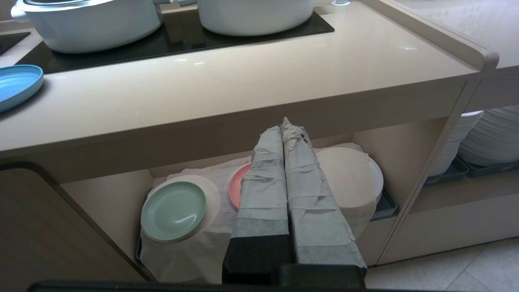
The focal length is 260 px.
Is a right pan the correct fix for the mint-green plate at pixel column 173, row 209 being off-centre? no
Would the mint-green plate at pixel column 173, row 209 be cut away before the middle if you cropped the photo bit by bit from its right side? no
